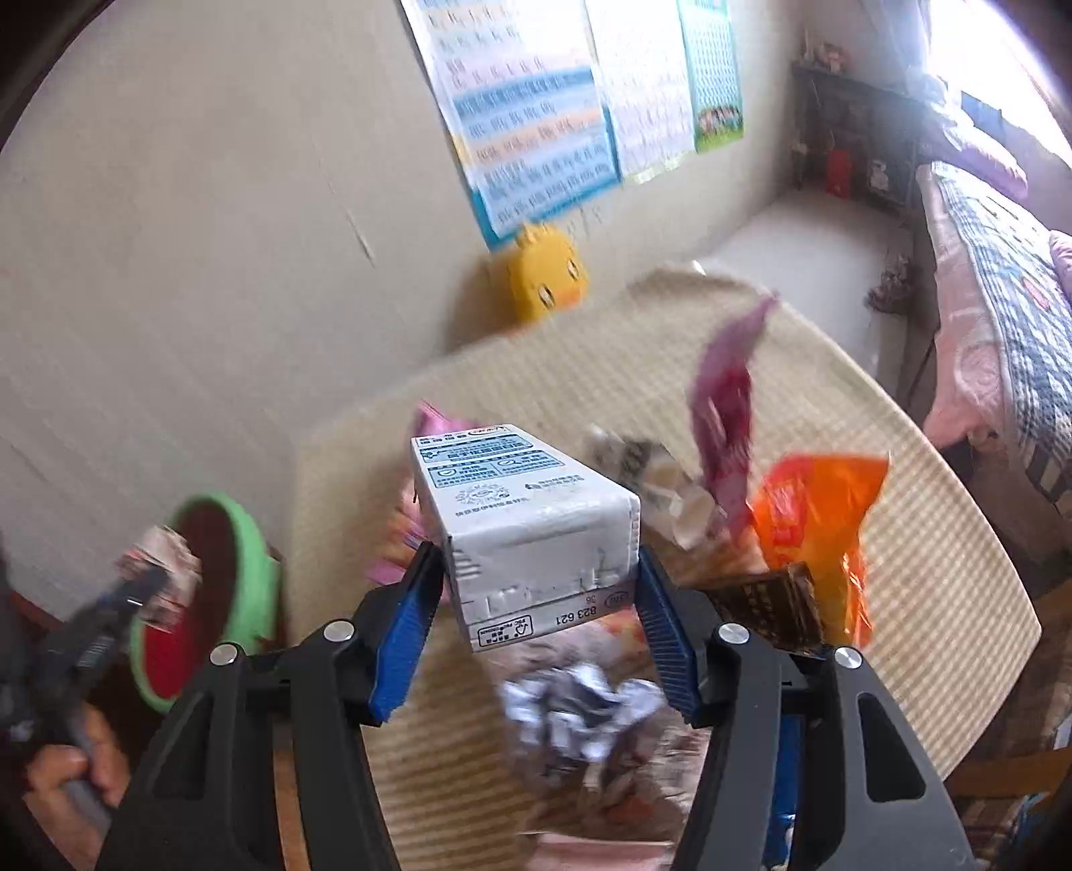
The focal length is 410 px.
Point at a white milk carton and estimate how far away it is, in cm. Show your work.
Location: (537, 537)
Edges: (440, 545), (637, 496)
Apparent size = sqrt((637 - 440)^2 + (545 - 496)^2) = 203 px
Real size ≈ 5.1 cm
Depth = focal length * real size / apparent size = 410 * 5.1 / 203 = 10.3 cm
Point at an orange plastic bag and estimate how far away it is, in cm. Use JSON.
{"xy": [809, 506], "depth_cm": 16.6}
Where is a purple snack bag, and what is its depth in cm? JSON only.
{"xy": [720, 403], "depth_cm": 20.5}
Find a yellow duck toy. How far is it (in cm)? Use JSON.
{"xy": [549, 279], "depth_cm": 67.0}
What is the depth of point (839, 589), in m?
0.14
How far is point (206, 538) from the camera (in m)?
0.32
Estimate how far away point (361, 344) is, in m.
0.58
